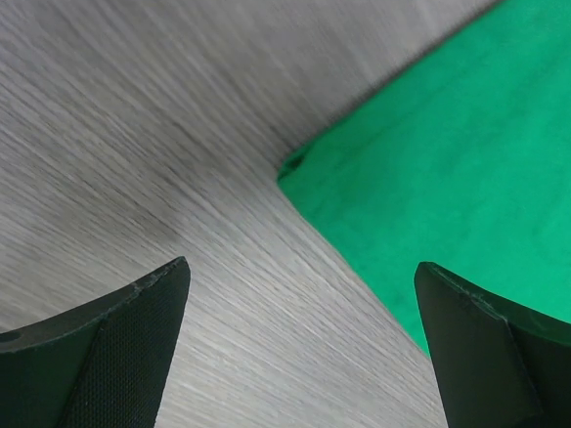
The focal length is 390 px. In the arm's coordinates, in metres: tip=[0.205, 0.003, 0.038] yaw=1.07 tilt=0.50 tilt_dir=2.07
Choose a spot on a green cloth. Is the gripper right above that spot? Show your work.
Green cloth: at (481, 166)
Spot straight below the gripper: (288, 235)
Error right in the picture ≈ 0.095 m
Error up in the picture ≈ 0.025 m
Picture right, in the arm's axes = (cos(yaw), sin(yaw)) = (cos(1.07), sin(1.07)) = (0.480, 0.877)
Picture up, in the arm's axes = (-sin(yaw), cos(yaw)) = (-0.877, 0.480)
Move = error right × picture right + error up × picture up = 0.095 × (0.480, 0.877) + 0.025 × (-0.877, 0.480) = (0.024, 0.095) m
New position = tip + move = (0.205, 0.003) + (0.024, 0.095) = (0.229, 0.098) m
Distance to move = √(0.024² + 0.095²) = 0.098 m
Lined up (within 0.02 m)? 0.098 ≥ 0.02, so no
